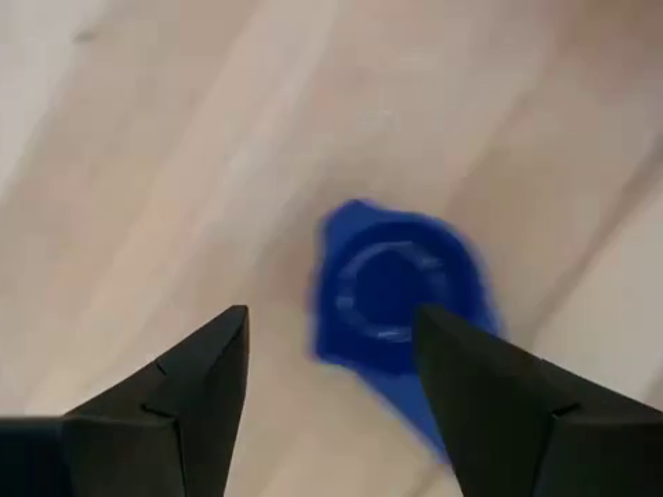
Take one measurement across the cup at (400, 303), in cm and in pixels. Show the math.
True span ≈ 5.5 cm
Opposite edges: (368, 384), (435, 219)
Span in the image = √((435 - 368)² + (384 - 219)²) = 178 px
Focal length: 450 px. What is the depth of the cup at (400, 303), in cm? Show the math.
Distance from the camera = focal length × true span / span in the image = 450 × 5.5 / 178 = 13.9 cm
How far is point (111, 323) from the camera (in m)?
0.167
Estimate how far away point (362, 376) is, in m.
0.141
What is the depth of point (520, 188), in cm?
15.2
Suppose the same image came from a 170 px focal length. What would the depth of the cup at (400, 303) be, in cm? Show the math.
Distance from the camera = focal length × true span / span in the image = 170 × 5.5 / 178 = 5.3 cm
